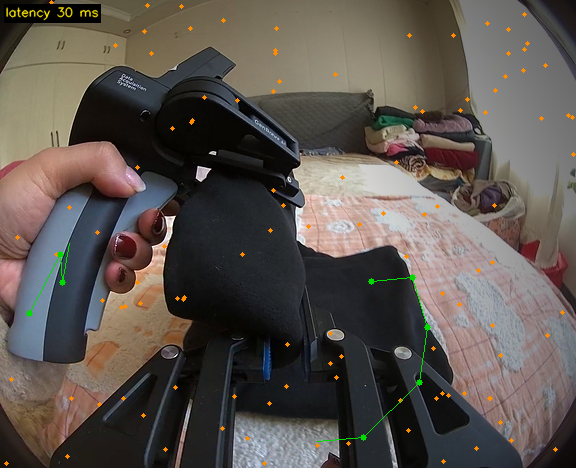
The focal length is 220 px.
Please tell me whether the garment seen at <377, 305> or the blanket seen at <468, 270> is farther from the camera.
The blanket
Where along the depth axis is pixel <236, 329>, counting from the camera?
7.5 centimeters
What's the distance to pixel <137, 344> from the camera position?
18.9 centimeters
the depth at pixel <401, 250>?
33.6 centimeters
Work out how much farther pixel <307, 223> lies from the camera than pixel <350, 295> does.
23.5 centimeters
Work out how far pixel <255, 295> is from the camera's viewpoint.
7.3 centimeters
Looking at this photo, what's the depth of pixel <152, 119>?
8.5 centimeters
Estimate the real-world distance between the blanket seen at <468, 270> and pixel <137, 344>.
47.1 centimeters
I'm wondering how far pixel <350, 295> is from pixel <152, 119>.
24.0 centimeters
